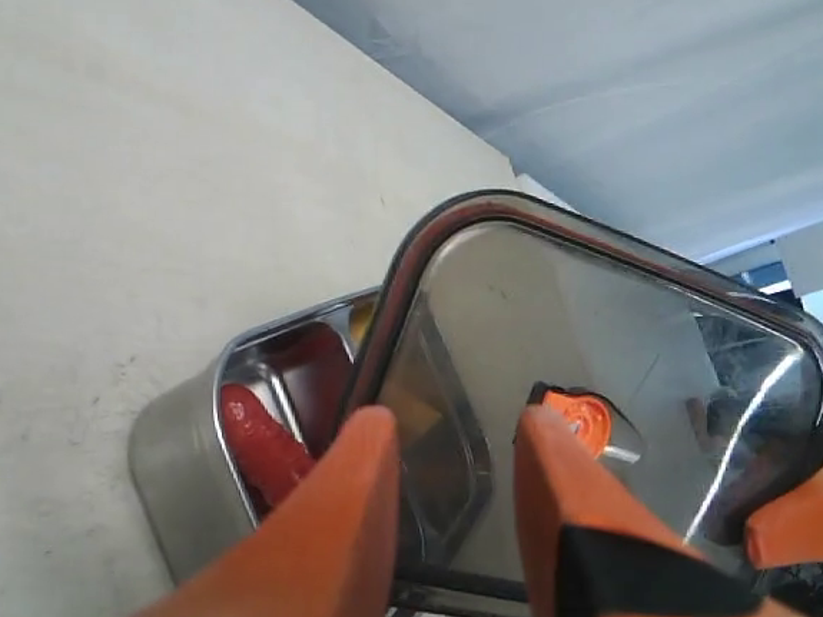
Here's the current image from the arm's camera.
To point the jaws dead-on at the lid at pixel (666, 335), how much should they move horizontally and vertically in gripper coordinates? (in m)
Right 0.069 metres, down 0.028 metres
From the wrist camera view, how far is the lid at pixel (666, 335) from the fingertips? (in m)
0.131 metres
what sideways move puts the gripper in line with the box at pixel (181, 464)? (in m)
Left 0.105 metres
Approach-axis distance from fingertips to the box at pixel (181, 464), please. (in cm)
13.0 centimetres
